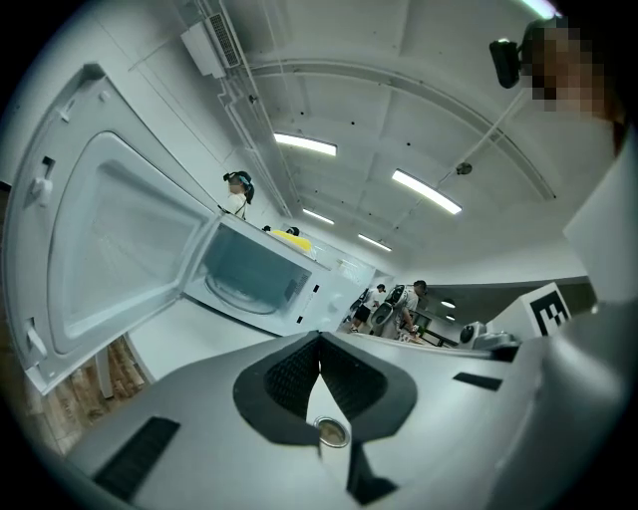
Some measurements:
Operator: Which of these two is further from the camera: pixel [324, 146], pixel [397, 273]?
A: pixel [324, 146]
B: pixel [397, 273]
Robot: B
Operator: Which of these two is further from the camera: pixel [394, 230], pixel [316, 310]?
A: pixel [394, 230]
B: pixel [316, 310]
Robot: A
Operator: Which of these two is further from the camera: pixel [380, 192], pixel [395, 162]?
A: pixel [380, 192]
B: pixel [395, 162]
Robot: A
